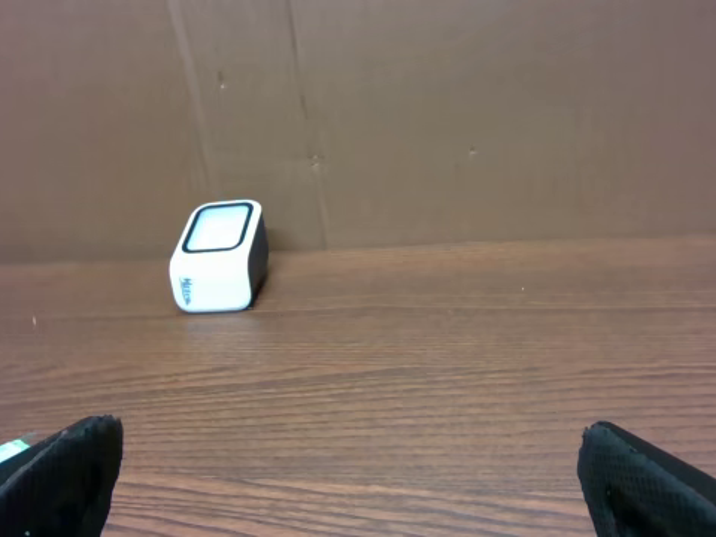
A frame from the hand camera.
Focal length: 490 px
What distance separates the point at (12, 87) from the camera? Tell me briefly.
The range from the camera to the point at (12, 87) is 63.7 cm.
What distance separates the point at (8, 343) from the camera? Tell me briefly.
The range from the camera to the point at (8, 343) is 52.1 cm.
What distance separates the point at (416, 129) from the camera? Tell me briefly.
The range from the camera to the point at (416, 129) is 57.9 cm.
What distance separates the point at (400, 409) from the camera? Tell me briefly.
The range from the camera to the point at (400, 409) is 36.8 cm.
What distance separates the point at (293, 129) from the camera? Tell me briefly.
The range from the camera to the point at (293, 129) is 60.2 cm.
